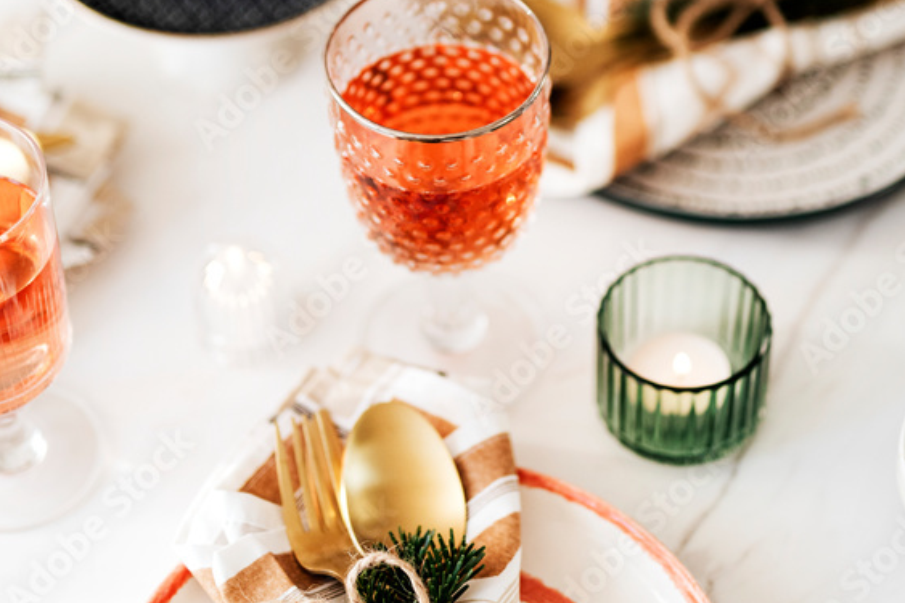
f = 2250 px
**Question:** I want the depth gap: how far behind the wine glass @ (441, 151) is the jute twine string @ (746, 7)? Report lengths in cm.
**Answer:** About 16.8 centimetres.

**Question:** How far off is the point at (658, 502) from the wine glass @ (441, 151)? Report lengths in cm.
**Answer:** About 15.7 centimetres.

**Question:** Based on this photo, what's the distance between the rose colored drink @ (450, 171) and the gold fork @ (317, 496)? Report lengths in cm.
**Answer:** About 12.3 centimetres.

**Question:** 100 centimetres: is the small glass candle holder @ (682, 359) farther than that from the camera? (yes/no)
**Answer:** No.

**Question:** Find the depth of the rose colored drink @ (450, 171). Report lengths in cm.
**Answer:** About 79.0 centimetres.

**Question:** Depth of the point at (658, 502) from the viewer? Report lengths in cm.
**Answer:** About 82.2 centimetres.

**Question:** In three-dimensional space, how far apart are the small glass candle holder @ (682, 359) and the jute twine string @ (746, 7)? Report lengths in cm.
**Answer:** About 18.2 centimetres.

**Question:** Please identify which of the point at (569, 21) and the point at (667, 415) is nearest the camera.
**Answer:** The point at (667, 415).

